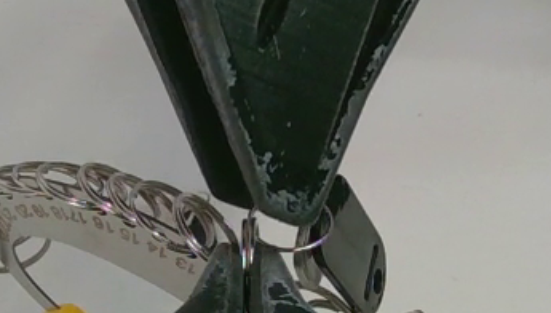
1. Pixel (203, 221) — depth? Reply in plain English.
16.1 centimetres from the camera.
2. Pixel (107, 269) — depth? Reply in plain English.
37.1 centimetres from the camera.
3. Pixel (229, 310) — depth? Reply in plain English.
10.3 centimetres from the camera.
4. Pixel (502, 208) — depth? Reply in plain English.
33.9 centimetres from the camera.
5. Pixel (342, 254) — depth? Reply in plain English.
16.0 centimetres from the camera.
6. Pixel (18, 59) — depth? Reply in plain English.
53.5 centimetres from the camera.
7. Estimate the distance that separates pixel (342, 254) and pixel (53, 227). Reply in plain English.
I'd say 7.9 centimetres.
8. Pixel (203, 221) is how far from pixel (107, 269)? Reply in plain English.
Best guess: 22.7 centimetres.
